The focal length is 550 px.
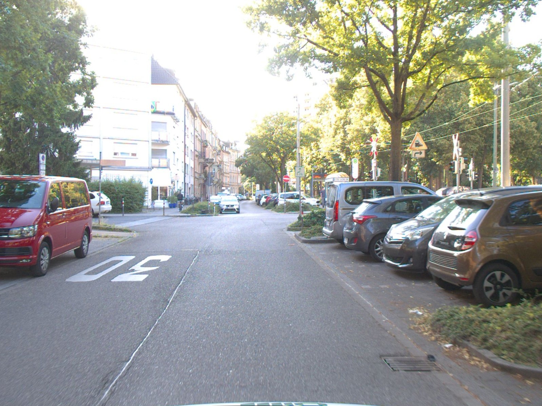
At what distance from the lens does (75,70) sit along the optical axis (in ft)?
74.8

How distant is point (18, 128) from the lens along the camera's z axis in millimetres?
35606

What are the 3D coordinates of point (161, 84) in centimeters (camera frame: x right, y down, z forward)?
(-1364, -1410, 6768)

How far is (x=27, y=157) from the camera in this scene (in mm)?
35155

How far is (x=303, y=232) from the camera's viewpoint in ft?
62.7

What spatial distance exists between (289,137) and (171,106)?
15.3 meters

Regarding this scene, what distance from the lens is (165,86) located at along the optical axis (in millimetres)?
68273

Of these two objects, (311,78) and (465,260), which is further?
(311,78)

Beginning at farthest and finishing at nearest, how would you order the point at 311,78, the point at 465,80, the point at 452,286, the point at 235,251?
the point at 311,78, the point at 465,80, the point at 235,251, the point at 452,286

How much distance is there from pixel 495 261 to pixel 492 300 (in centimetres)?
55

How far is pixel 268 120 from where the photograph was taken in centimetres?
7004

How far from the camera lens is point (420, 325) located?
6.75 meters

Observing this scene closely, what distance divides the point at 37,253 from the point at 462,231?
25.0ft

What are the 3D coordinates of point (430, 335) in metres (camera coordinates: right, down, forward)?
(1.81, 1.44, 6.29)

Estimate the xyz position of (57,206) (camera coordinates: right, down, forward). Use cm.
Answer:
(-436, 8, 1105)

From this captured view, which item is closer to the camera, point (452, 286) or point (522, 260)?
point (522, 260)

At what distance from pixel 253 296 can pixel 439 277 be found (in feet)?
10.0

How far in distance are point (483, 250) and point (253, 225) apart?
17809 mm

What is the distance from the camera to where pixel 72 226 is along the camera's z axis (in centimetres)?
1238

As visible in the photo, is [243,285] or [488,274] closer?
[488,274]

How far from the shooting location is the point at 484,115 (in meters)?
50.0

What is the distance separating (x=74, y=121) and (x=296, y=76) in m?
24.3

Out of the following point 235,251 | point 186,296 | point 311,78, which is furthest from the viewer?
point 311,78
